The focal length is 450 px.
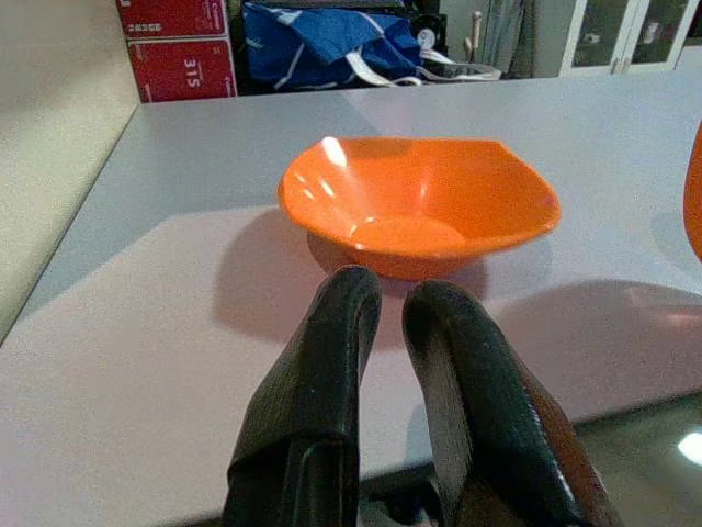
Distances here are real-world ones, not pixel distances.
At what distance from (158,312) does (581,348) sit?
9.94 inches

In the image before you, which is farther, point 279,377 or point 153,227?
point 153,227

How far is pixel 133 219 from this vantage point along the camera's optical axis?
1.260 feet

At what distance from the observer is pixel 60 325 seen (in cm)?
26.6

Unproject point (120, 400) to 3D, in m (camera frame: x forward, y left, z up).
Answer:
(0.220, 0.117, -0.066)

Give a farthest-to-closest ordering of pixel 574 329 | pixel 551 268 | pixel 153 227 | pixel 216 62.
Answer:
pixel 216 62, pixel 153 227, pixel 551 268, pixel 574 329

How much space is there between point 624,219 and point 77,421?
0.411 metres

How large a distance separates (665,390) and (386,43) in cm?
86.0

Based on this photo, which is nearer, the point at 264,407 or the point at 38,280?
the point at 264,407

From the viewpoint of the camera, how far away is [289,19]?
32.71 inches

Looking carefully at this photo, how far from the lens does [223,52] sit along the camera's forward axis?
2.455 feet

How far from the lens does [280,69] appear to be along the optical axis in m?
0.868

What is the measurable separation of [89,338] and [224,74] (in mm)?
635

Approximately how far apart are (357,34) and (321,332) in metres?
0.923

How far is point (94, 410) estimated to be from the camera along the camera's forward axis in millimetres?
215

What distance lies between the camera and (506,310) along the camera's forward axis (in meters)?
0.279

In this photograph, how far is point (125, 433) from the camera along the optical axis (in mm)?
204

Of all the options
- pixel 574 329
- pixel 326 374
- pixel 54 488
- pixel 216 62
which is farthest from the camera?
pixel 216 62

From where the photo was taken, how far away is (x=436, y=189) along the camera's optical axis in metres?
0.369

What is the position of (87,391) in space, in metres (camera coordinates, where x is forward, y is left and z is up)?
(0.225, 0.137, -0.063)

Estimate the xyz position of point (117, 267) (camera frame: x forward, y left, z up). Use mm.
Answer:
(320, 172, 0)

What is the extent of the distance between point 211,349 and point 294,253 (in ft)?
0.346

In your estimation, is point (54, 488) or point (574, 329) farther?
point (574, 329)
